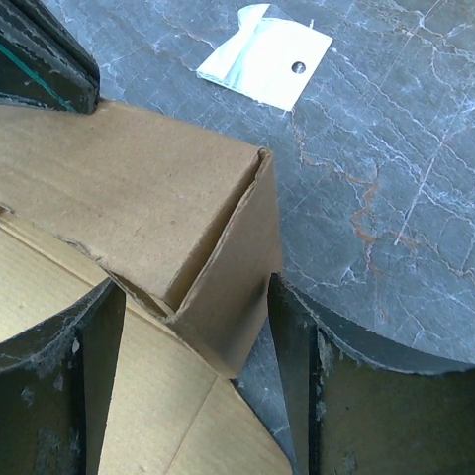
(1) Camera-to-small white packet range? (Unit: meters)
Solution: That's 0.221 m.
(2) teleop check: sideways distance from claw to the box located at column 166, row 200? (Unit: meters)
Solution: My estimate is 0.007 m to the left.
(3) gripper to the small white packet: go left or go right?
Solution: My answer: right.
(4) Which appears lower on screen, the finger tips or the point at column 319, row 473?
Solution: The point at column 319, row 473 is lower in the frame.
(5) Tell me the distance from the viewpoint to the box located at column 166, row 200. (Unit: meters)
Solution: Maybe 0.105 m.
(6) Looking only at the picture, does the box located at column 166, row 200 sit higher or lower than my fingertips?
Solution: The box located at column 166, row 200 is higher in the picture.
